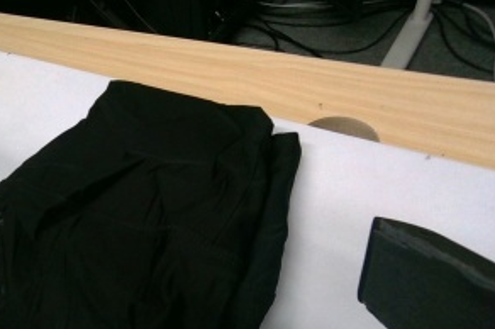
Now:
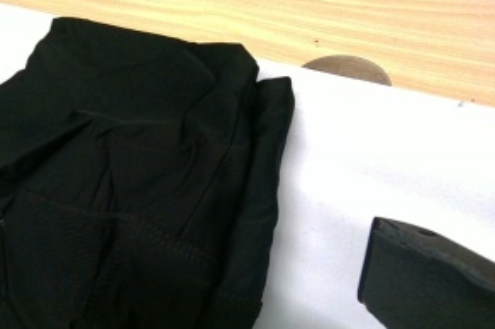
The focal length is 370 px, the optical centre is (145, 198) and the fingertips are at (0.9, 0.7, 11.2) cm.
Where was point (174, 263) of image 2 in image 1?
[211, 261]
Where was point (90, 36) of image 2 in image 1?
[140, 96]
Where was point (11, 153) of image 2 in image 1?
[81, 181]
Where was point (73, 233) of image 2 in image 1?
[130, 242]
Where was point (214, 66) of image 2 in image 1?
[239, 123]
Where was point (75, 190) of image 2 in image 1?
[131, 211]
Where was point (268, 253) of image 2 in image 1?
[280, 261]
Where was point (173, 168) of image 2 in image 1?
[208, 196]
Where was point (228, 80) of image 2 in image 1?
[250, 133]
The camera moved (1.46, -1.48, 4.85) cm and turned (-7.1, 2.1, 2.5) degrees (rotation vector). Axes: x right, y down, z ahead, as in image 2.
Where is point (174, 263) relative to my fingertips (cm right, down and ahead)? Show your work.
Same point in image 1: (211, 261)
Lens distortion: small
Without the rotation = (211, 261) rotated by (7.1, -2.1, -2.5) degrees = (198, 212)
Parallax in y = 212 - 263 = -51 px
Pixels from centre = 212 - 198 = 14 px
Depth = (focal length · move down - pixels from centre · move ahead) / parallax = (370 · (-1.48) - 14 · 4.85) / (-51) = (-547.6 - 67.9) / (-51) = -615.5 / (-51) = 12.1 cm
Right of the camera = (x - centre x) · depth / focal length = (174 - 145) · 12.1 / 370 = 0.9 cm
Down from the camera = (y - centre y) · depth / focal length = (263 - 198) · 12.1 / 370 = 2.1 cm
From the fingertips = (right, down, depth) - fingertips = (0.9, 2.1, 12.1) - (0.9, 0.7, 11.2) = (0.0, 1.4, 0.9) cm
Between the fingers? maybe
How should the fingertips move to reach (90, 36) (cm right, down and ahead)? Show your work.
Same point in image 1: (140, 96)
Lens distortion: small
Without the rotation = (140, 96) rotated by (7.1, -2.1, -2.5) degrees = (120, 45)
Parallax in x = 120 - 90 = 30 px
Pixels from centre = 120 - 145 = -25 px
Depth = (focal length · move right - pixels from centre · move ahead) / parallax = (370 · 1.46 - (-25) · 4.85) / 30 = (540.2 - (-121.25)) / 30 = 661.45 / 30 = 22.0 cm
Right of the camera = (x - centre x) · depth / focal length = (90 - 145) · 22.0 / 370 = -3.3 cm
Down from the camera = (y - centre y) · depth / focal length = (36 - 198) · 22.0 / 370 = -9.6 cm
From the fingertips = (right, down, depth) - fingertips = (-3.3, -9.6, 22.0) - (0.9, 0.7, 11.2) = (-4.2, -10.3, 10.8) cm
Between the fingers? no
